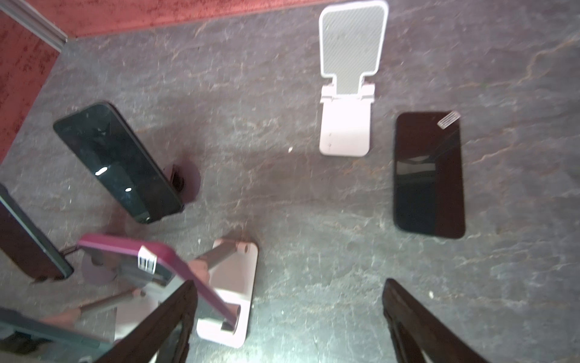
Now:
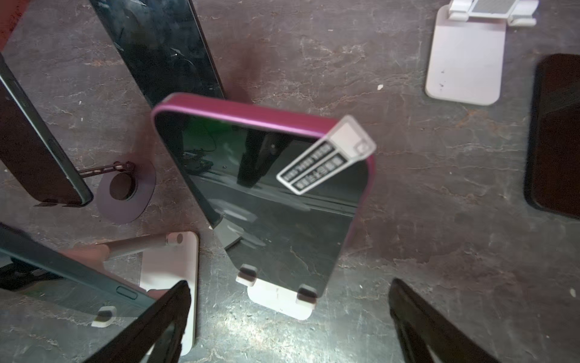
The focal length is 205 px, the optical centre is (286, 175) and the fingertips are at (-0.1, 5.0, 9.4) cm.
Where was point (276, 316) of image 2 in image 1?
[221, 347]
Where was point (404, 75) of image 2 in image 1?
[306, 138]
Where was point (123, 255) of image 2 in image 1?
[100, 311]
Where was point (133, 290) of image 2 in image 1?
[95, 340]
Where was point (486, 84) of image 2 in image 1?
[360, 140]
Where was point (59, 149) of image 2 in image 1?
[44, 239]
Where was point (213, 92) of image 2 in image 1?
[156, 181]
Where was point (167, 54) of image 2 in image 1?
[119, 162]
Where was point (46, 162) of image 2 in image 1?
[36, 251]
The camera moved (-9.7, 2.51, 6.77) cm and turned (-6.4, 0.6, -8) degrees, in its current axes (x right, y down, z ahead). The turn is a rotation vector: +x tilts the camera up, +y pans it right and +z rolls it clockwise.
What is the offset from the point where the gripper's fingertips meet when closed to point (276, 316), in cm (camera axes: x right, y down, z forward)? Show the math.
Match in image 1: (221, 347)
Lens distortion: small
Without the rotation = (221, 347) rotated by (6.4, -0.6, 8) degrees = (204, 302)
Disparity in x = 204 − 276 = -72 px
Pixels from centre = 204 − 286 = -82 px
Depth = (focal length × move right − pixels from centre × move ahead) / disparity = (205 × (-9.7) − (-82) × 6.77) / (-72) = (-1988.5 − (-555.14)) / (-72) = -1433.36 / (-72) = 19.9 cm
Right of the camera ≈ -0.9 cm
Down from the camera ≈ 12.8 cm
Offset = (right, down, depth) − fingertips = (-0.9, 12.8, 19.9) − (-0.1, 5.0, 9.4) = (-0.8, 7.8, 10.5) cm
Between the fingers? no
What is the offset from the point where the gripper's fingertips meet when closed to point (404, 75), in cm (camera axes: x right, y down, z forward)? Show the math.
Match in image 1: (306, 138)
Lens distortion: small
Without the rotation = (306, 138) rotated by (6.4, -0.6, 8) degrees = (311, 117)
Disparity in x = 311 − 404 = -93 px
Pixels from centre = 311 − 286 = 25 px
Depth = (focal length × move right − pixels from centre × move ahead) / disparity = (205 × (-9.7) − 25 × 6.77) / (-93) = (-1988.5 − 169.25) / (-93) = -2157.75 / (-93) = 23.2 cm
Right of the camera ≈ 13.4 cm
Down from the camera ≈ -10.6 cm
Offset = (right, down, depth) − fingertips = (13.4, -10.6, 23.2) − (-0.1, 5.0, 9.4) = (13.5, -15.6, 13.8) cm
Between the fingers? no
